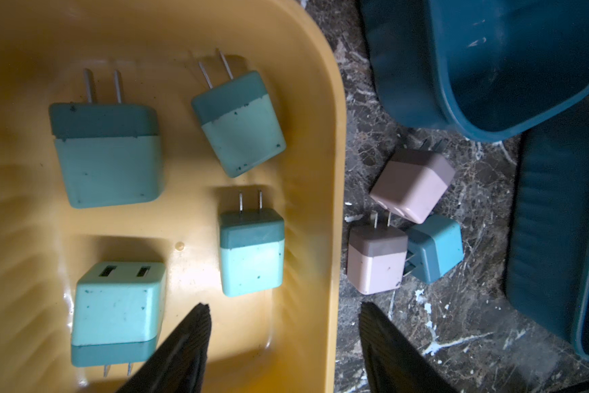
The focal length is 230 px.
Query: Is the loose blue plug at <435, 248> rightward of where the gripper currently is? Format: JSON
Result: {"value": true}
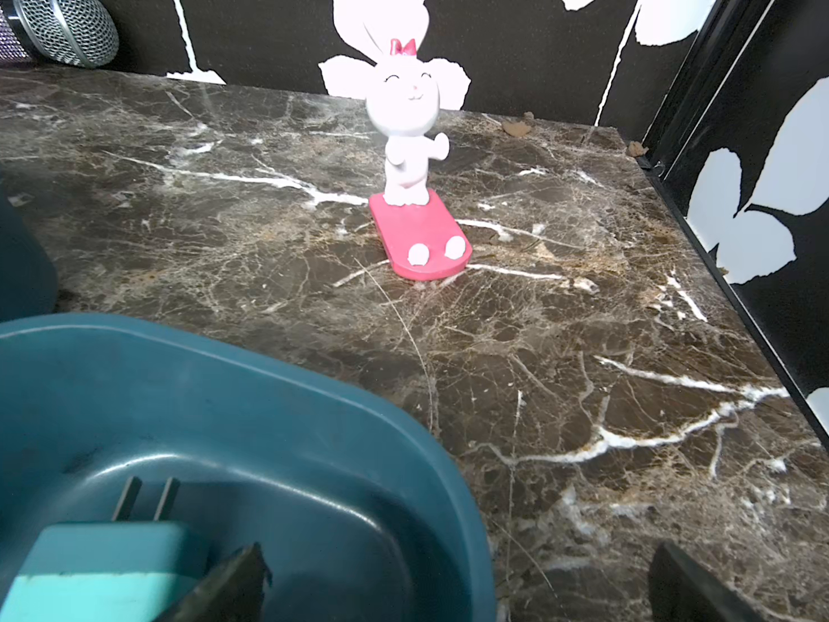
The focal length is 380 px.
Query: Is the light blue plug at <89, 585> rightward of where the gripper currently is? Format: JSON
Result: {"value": false}
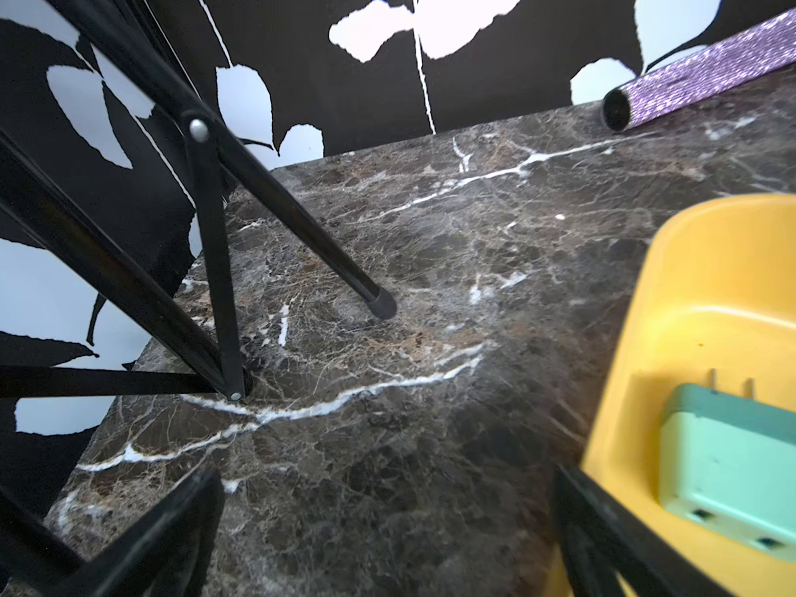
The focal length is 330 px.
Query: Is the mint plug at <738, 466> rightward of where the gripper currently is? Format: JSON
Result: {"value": true}
